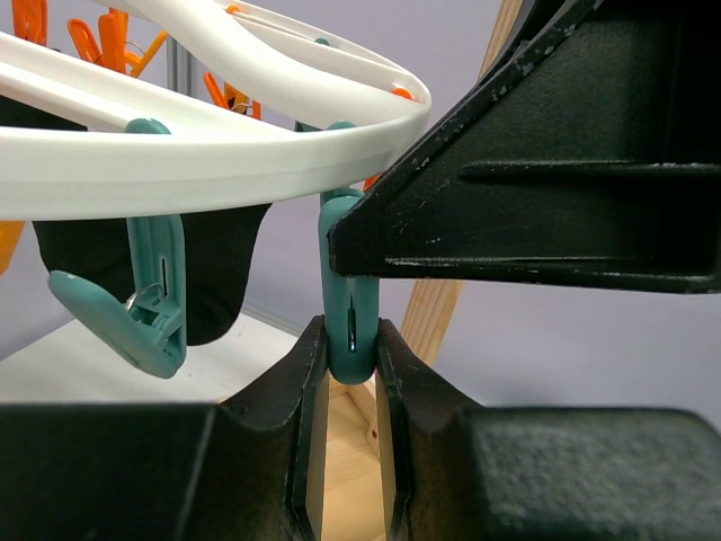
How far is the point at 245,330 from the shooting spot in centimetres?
71.6

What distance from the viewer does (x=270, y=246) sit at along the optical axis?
76.4cm

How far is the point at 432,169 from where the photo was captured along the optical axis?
94mm

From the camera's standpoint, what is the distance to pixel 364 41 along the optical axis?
563 millimetres

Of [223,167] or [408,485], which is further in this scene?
[223,167]

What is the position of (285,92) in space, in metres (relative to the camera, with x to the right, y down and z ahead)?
(-0.023, -0.055, 0.134)

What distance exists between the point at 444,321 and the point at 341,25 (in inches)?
16.05

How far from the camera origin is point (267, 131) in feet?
0.35

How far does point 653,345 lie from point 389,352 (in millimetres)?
628

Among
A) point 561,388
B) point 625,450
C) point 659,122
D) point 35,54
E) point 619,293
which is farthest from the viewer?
point 561,388

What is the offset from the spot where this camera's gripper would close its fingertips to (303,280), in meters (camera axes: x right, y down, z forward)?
(-0.100, -0.010, 0.617)

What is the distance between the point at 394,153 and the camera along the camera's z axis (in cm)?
12.8

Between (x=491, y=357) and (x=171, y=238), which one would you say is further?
(x=491, y=357)

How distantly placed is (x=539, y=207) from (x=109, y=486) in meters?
0.09

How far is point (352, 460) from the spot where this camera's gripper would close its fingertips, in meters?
0.44

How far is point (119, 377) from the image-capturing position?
58.5 centimetres

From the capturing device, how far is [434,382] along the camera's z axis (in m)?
0.09

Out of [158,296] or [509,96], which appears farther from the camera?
[158,296]

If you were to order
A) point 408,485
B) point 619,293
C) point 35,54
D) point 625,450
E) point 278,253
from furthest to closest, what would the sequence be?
point 278,253 → point 619,293 → point 35,54 → point 408,485 → point 625,450

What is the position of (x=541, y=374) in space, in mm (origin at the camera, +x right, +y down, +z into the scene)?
(276, 154, 673)

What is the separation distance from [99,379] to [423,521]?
63.4cm

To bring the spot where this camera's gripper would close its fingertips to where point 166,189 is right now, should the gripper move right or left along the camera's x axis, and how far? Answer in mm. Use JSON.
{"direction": "left", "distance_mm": 38}

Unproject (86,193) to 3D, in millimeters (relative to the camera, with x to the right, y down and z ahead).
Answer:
(-52, -15, 82)

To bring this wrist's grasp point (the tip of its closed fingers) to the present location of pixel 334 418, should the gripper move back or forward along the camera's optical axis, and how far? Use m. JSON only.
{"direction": "forward", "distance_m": 0.436}

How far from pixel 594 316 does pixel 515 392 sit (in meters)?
0.18

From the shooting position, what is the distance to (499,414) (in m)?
0.03

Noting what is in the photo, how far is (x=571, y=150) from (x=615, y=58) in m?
0.02
